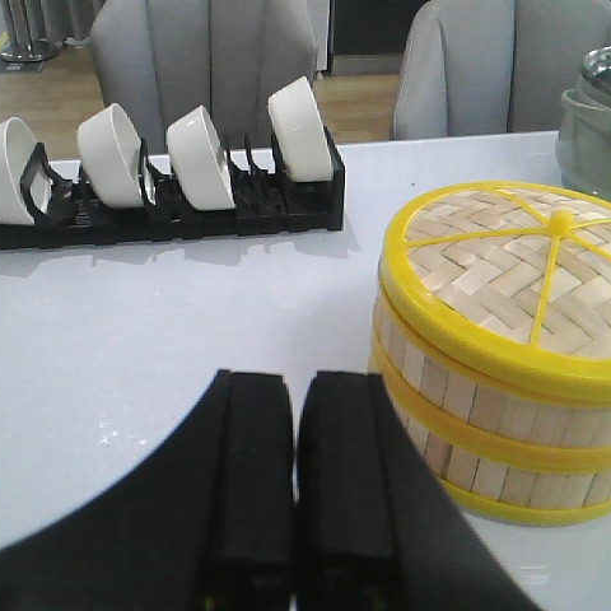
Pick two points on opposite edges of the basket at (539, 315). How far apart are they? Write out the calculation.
Physical size ≈ 24.5 cm
Edge pixels: (516, 521), (556, 189)
Size in the image = √((556 − 516)² + (521 − 189)²) = 334 px
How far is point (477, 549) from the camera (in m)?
0.073
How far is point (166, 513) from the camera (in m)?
0.073
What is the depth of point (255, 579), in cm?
7.1
